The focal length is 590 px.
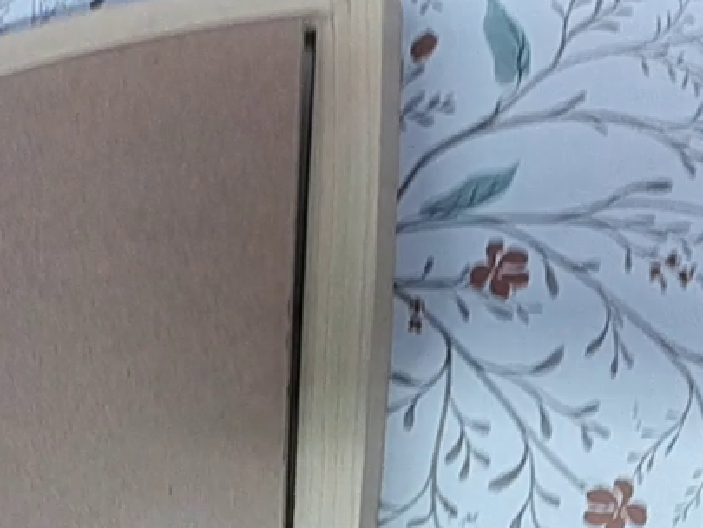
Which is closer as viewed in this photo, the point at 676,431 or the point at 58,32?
the point at 676,431

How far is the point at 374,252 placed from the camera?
14.4 centimetres

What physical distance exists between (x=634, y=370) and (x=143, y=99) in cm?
15.8

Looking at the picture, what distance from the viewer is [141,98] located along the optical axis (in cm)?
16.2

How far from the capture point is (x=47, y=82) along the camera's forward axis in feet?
0.565

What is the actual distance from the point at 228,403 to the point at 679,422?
124mm

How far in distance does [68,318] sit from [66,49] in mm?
88

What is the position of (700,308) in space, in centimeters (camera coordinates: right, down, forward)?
(9.6, 1.1, 14.3)

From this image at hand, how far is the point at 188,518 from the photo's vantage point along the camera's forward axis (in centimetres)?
15.4

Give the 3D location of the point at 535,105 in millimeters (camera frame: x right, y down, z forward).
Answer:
(52, -45, 157)

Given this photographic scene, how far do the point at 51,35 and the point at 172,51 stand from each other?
0.175 ft

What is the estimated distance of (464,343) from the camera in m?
0.160

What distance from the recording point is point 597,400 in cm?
15.0

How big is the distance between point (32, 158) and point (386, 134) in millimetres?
115

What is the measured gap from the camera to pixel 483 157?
16.0cm

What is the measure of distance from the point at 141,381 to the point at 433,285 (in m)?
0.087

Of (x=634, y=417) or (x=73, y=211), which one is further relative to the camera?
(x=73, y=211)

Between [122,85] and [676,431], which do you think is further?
[122,85]

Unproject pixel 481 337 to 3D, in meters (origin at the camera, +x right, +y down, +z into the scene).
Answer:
(0.036, 0.020, 0.159)

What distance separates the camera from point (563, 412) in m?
0.152

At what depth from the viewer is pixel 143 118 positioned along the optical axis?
16.2cm
